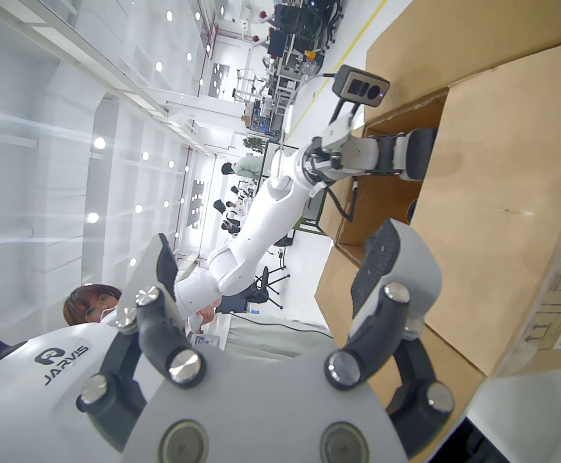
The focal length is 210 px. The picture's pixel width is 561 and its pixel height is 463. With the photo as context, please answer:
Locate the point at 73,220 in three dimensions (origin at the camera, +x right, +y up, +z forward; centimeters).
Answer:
(-371.7, 10.4, 378.1)

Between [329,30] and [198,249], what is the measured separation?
5.942 m

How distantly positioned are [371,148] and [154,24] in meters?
5.862

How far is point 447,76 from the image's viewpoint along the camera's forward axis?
0.186m

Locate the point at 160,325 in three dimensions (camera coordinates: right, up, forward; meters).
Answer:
(-0.037, -0.033, 0.068)

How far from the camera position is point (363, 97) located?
0.267 m

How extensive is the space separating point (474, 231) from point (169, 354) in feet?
0.712

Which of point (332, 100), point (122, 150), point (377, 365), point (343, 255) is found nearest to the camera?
point (377, 365)

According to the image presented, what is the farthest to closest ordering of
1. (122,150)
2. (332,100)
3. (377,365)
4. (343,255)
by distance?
1. (122,150)
2. (332,100)
3. (343,255)
4. (377,365)

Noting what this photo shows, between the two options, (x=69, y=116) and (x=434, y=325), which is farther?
(x=69, y=116)

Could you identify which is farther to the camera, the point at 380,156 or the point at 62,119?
the point at 62,119

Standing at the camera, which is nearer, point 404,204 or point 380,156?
point 380,156

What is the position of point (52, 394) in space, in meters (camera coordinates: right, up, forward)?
(-0.265, -0.204, 0.224)

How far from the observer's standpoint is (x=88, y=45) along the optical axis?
2960 millimetres

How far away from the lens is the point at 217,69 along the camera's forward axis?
224.81 inches

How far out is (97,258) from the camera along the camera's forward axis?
4.279 meters

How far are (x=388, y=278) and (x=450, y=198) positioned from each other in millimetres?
164

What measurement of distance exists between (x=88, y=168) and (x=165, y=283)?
5.257 metres

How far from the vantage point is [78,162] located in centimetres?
365.7

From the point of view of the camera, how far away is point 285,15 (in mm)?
3279

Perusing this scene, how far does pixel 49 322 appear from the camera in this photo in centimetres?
359.5

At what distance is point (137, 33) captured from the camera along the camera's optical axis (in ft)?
11.901

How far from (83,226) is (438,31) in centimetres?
541.9
